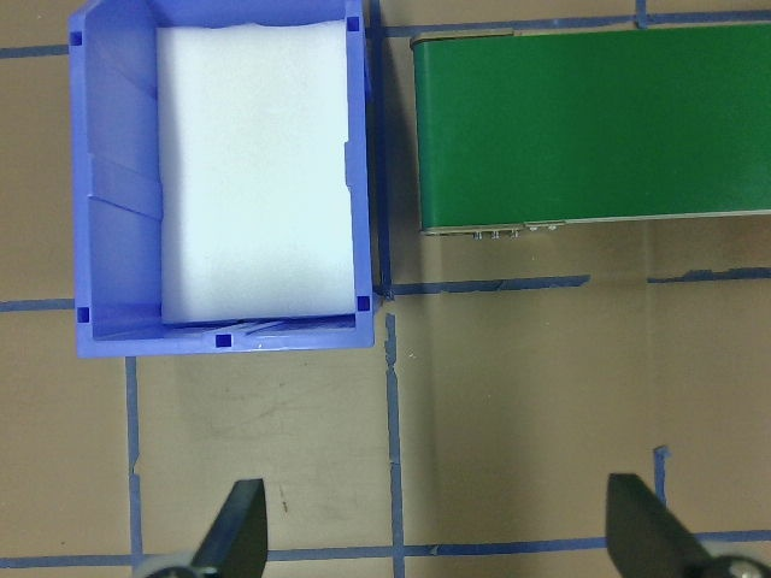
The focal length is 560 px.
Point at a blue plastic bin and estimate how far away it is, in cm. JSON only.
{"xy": [118, 201], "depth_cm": 43.5}
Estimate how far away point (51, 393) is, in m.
0.524
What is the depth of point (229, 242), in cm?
49.6
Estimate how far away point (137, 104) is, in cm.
47.3
